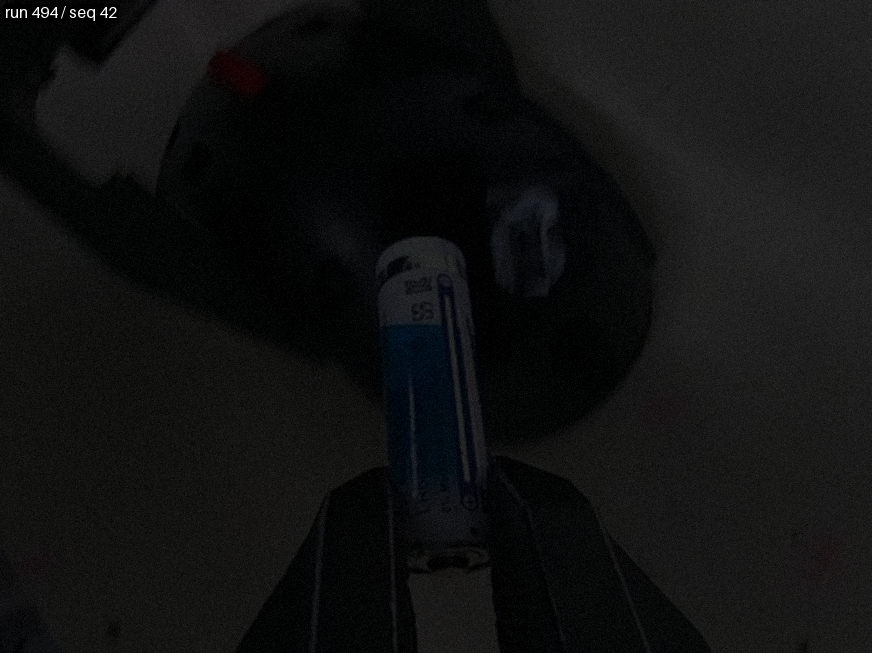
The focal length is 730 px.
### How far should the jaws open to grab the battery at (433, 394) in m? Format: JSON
{"estimate_m": 0.013}

